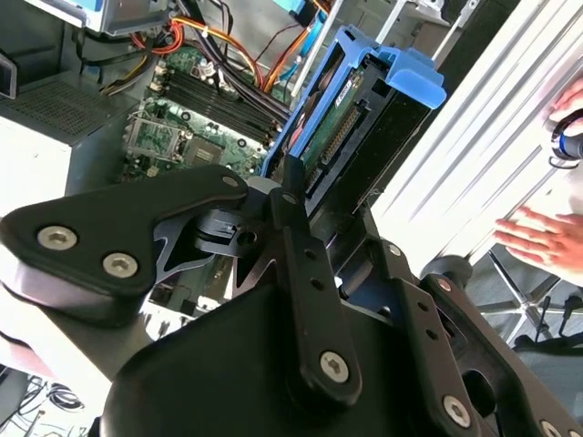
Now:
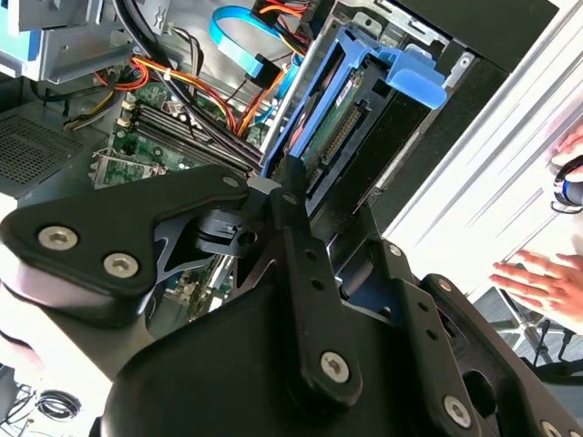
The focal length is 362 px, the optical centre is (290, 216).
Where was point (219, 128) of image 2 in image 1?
[247, 85]
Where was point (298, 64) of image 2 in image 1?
[321, 22]
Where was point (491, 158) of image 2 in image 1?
[493, 117]
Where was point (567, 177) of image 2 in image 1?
[566, 132]
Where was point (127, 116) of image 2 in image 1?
[160, 81]
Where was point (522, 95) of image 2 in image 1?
[521, 55]
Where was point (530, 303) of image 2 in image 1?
[531, 259]
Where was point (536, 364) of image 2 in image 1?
[538, 340]
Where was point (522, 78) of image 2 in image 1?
[521, 39]
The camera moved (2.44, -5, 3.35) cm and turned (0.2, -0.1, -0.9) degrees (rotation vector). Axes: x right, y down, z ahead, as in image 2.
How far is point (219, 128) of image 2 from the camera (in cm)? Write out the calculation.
Same point in image 1: (247, 85)
Lens distortion: small
With the camera's turn undone = (247, 85) rotated by (-0.2, 0.1, 0.9) degrees = (250, 86)
Shift in y = 86 - 128 = -42 px
Pixels from centre = 86 - 216 = -130 px
Depth = (focal length × move down - pixels from centre × move ahead) / shift = (362 × (-5) - (-130) × 3.35) / (-42) = (-1810 - (-435.5)) / (-42) = -1374.5 / (-42) = 32.7 cm
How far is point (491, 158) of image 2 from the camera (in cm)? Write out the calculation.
Same point in image 1: (493, 117)
Lens distortion: small
With the camera's turn undone = (493, 117) rotated by (-0.2, 0.1, 0.9) degrees = (495, 121)
Shift in y = 121 - 158 = -37 px
Pixels from centre = 121 - 216 = -95 px
Depth = (focal length × move down - pixels from centre × move ahead) / shift = (362 × (-5) - (-95) × 3.35) / (-37) = (-1810 - (-318.25)) / (-37) = -1491.75 / (-37) = 40.3 cm
